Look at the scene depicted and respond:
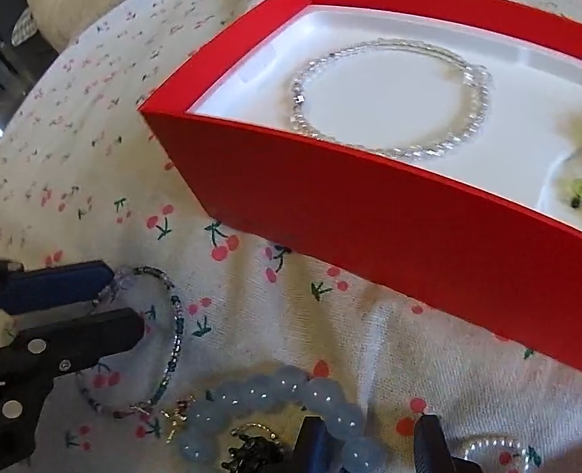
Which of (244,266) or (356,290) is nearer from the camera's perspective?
(356,290)

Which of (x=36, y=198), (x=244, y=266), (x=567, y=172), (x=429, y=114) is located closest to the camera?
(x=567, y=172)

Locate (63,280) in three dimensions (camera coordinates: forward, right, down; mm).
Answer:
(159, -100, 14)

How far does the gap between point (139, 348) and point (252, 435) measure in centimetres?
5.8

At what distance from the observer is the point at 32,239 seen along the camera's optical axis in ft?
0.70

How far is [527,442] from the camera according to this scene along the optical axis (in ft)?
0.29

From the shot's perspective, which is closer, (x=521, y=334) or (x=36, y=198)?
(x=521, y=334)

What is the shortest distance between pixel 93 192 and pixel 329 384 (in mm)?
164

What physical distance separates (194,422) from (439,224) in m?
0.10

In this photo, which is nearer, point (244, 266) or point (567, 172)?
point (567, 172)

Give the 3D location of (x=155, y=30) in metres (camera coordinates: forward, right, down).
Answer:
(0.318, -0.125, -0.185)

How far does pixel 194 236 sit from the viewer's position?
16.0 cm

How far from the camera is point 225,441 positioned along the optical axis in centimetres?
12.0

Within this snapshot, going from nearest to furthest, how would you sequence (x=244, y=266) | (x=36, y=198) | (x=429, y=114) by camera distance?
(x=429, y=114)
(x=244, y=266)
(x=36, y=198)

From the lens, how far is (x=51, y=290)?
156mm

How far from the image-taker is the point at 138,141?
8.28 inches

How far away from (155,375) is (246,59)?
0.12 meters

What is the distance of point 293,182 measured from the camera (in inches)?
4.11

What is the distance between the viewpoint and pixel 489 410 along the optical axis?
0.10 m

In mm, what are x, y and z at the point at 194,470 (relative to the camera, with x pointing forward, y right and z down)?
(118, -35, 75)

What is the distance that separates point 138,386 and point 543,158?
0.15 meters

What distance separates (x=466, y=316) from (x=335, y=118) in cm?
7.0

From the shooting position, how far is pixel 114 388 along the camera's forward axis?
0.463 ft
